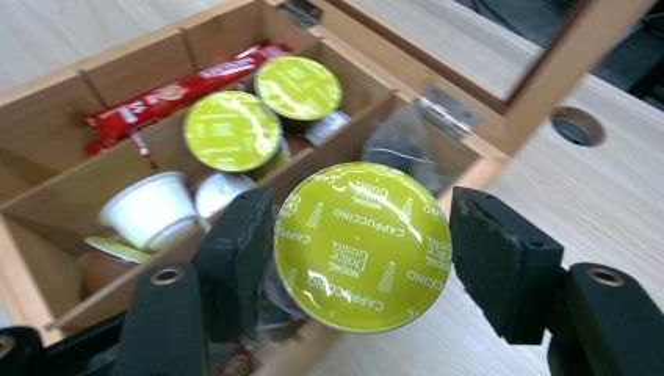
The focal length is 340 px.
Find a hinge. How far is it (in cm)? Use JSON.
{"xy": [450, 116], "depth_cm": 20.7}
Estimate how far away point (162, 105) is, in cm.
22.1
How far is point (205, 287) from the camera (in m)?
0.07
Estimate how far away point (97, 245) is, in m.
0.19
